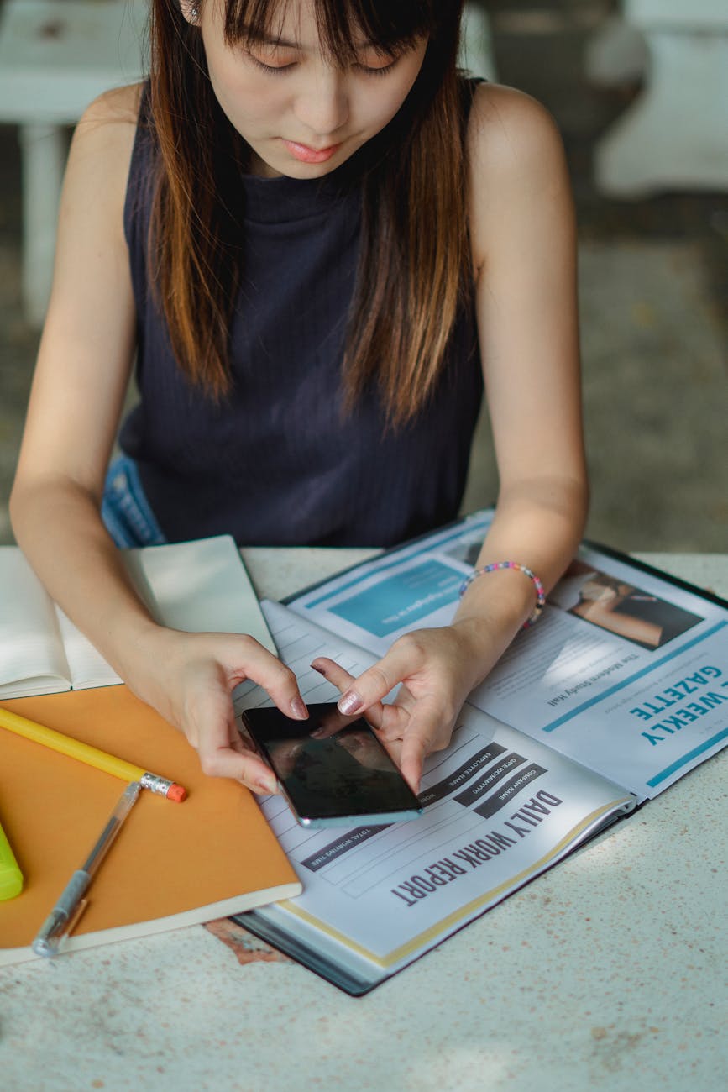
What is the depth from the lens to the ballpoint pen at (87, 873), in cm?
74.6
